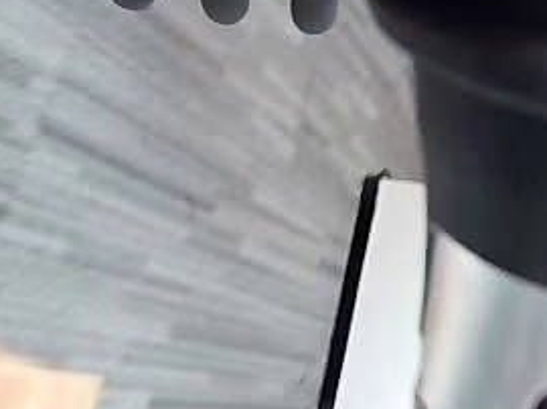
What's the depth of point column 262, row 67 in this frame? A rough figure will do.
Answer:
112 cm.
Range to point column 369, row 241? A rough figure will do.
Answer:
145 cm.
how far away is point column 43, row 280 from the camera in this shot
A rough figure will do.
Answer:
80 cm.
